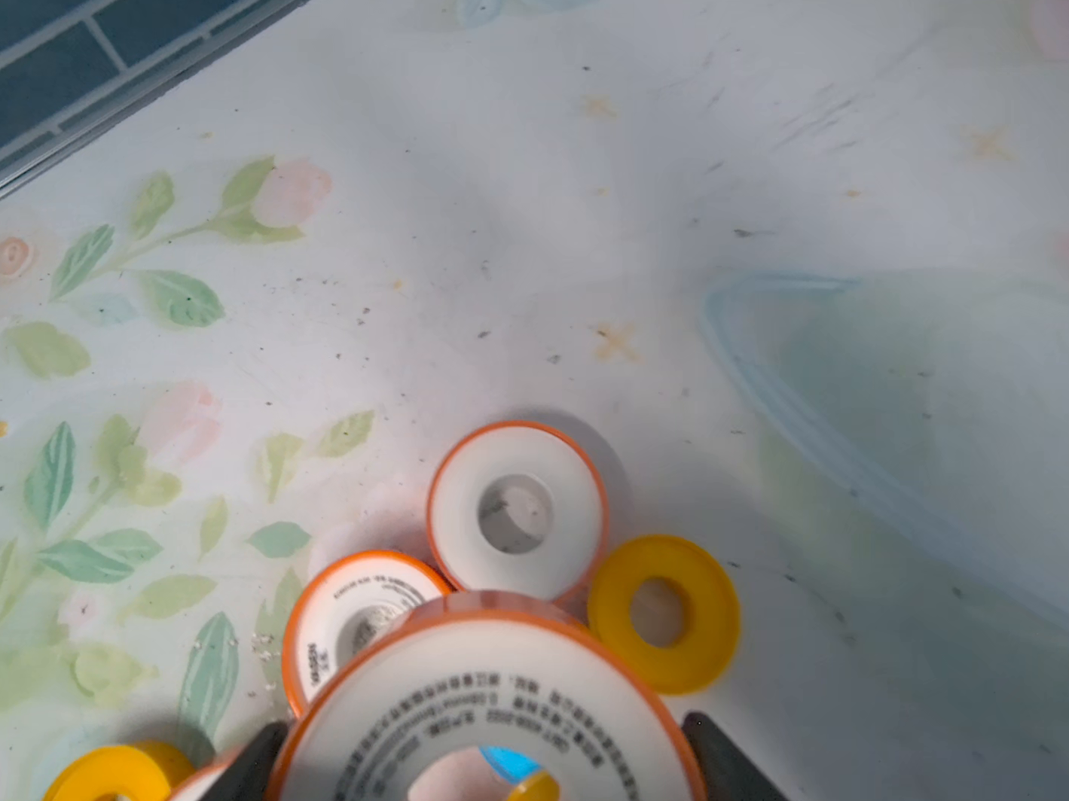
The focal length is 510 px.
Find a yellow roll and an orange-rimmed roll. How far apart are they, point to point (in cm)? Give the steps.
Yellow roll: pixel (679, 668), depth ≈ 19.5 cm
Orange-rimmed roll: pixel (488, 671), depth ≈ 7.1 cm
Offset in the image plane ≈ 9.2 cm
Depth offset = 19.5 - 7.1 = 12.4 cm
Straight-line distance = √(offset in the image plane² + depth offset²) = √(9.2² + 12.4²) = 15.4 cm
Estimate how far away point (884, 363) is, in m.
0.24
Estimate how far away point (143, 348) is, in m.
0.27
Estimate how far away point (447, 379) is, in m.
0.25
